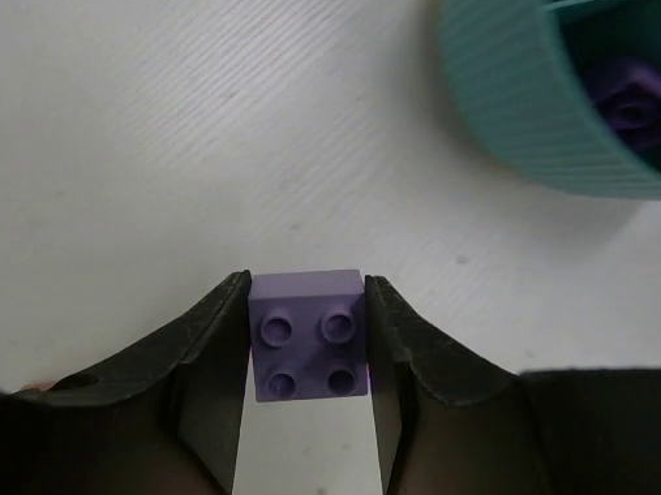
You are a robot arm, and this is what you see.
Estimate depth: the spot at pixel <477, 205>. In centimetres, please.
24.6 centimetres from the camera.
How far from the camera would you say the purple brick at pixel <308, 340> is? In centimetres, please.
Around 13.2 centimetres.
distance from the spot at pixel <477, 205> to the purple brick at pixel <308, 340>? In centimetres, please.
The distance is about 14.5 centimetres.
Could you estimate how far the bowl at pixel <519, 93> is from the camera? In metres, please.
Close to 0.167 metres.
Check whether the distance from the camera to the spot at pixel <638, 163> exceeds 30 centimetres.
No.
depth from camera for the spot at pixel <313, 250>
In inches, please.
9.1 inches from the camera.
